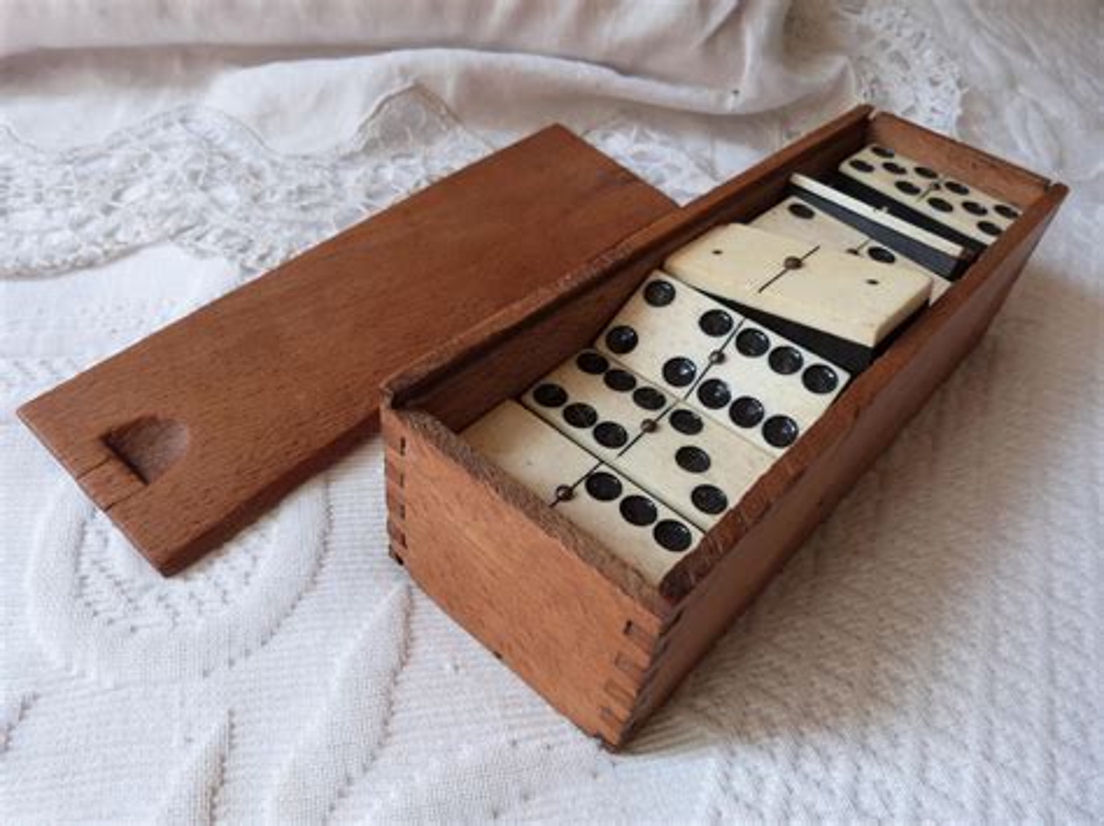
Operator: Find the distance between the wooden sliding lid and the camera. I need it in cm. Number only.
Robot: 29
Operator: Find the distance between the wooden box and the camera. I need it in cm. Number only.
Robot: 23
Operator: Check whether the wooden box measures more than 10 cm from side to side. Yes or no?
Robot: no
